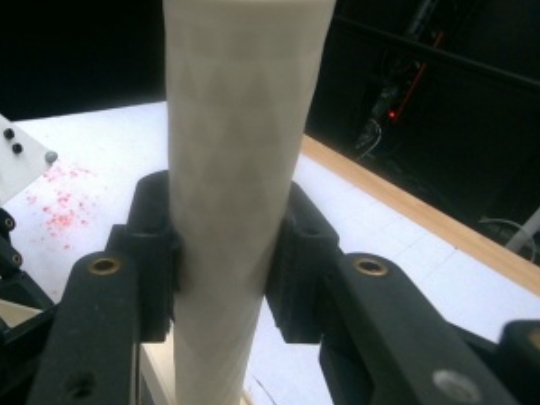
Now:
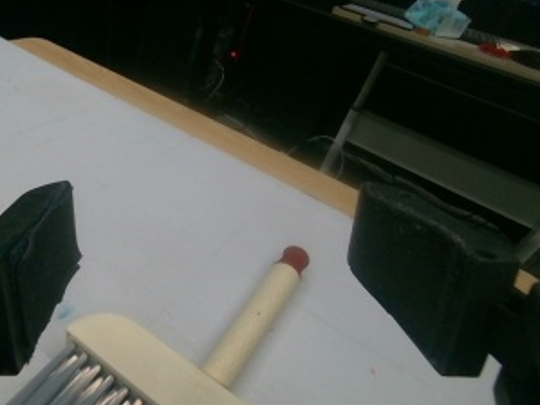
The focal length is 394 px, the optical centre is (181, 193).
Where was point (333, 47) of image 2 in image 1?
[531, 120]
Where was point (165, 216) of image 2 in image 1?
hidden
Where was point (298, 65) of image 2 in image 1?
[477, 135]
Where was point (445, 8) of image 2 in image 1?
out of view
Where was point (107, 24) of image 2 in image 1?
hidden
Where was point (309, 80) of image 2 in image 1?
[491, 153]
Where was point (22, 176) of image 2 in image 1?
hidden
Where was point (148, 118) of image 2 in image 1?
[397, 216]
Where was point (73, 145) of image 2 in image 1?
hidden
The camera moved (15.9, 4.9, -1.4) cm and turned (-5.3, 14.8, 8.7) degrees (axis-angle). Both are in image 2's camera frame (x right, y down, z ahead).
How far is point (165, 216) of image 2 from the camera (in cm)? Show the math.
In image 1: hidden, so can't triangulate
Depth ≈ 34.8 cm
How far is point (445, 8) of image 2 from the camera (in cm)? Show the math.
In image 1: out of view, so can't triangulate
Depth ≈ 105.6 cm
